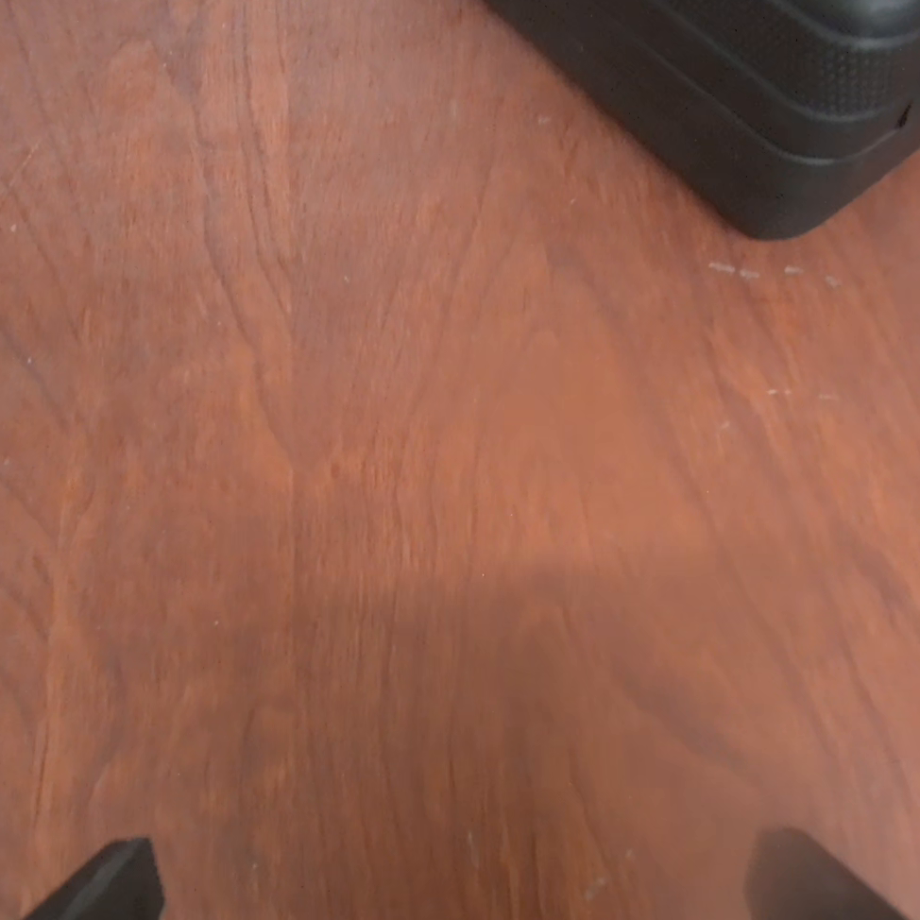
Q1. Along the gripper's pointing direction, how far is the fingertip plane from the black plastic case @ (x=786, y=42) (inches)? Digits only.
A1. 3.5

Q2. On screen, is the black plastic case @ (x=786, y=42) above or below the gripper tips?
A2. above

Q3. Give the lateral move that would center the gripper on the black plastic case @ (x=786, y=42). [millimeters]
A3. 64 right

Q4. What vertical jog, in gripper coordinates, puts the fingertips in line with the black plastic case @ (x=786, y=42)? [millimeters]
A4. 105 up

